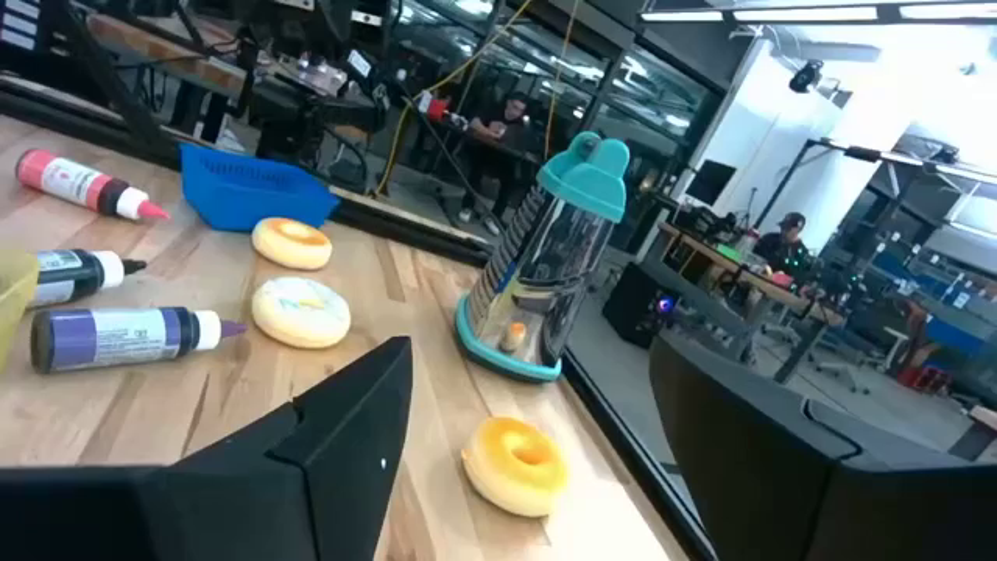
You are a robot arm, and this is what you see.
<question>From the camera's view, would pushing the purple bottle at (x=81, y=337) on its left side make it slide toward the frosted doughnut at (x=299, y=310)?</question>
<answer>yes</answer>
<question>Once the picture is given a quarter turn to the left, is the purple bottle at (x=81, y=337) positioned lower or higher than the yellow doughnut at (x=514, y=460)?</question>
<answer>lower</answer>
<question>If a wiper moved rightward across the whole photo, which would it pass later, the yellow doughnut at (x=514, y=460) or the frosted doughnut at (x=299, y=310)?</question>
<answer>the yellow doughnut</answer>
